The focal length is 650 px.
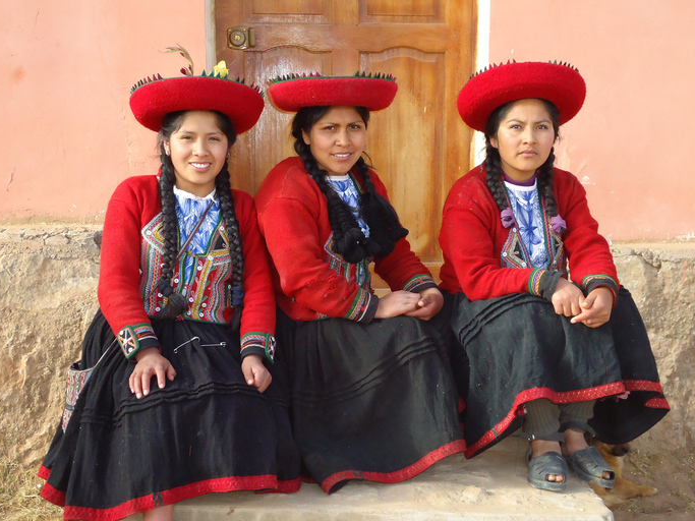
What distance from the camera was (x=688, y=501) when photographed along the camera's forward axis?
310cm

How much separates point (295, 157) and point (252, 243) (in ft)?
1.38

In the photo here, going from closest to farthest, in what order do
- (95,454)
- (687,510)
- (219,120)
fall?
(95,454)
(219,120)
(687,510)

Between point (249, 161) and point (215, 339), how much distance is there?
1.46 meters

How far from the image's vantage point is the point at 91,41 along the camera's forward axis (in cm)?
321

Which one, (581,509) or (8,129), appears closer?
(581,509)

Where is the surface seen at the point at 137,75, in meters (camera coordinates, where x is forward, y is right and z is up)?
(3.23, -1.03, 0.91)

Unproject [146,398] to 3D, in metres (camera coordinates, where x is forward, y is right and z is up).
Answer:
(2.11, -0.65, -0.44)

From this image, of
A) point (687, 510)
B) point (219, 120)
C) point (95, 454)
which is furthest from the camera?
point (687, 510)

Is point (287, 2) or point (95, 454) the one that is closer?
point (95, 454)

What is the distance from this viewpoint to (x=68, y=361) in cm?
305

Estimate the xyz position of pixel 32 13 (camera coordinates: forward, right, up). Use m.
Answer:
(3.19, -1.52, 1.19)

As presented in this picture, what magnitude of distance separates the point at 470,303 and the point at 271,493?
0.99 metres

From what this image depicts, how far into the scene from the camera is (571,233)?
259 centimetres

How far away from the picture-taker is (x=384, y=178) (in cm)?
361

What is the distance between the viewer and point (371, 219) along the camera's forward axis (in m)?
2.61

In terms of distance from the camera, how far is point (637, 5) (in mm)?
3253

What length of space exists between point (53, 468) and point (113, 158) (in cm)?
166

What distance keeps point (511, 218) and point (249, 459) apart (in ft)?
4.34

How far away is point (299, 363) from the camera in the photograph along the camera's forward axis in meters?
2.47

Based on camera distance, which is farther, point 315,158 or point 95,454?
point 315,158

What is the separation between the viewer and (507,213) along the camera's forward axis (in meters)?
2.54

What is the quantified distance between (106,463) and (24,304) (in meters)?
1.21
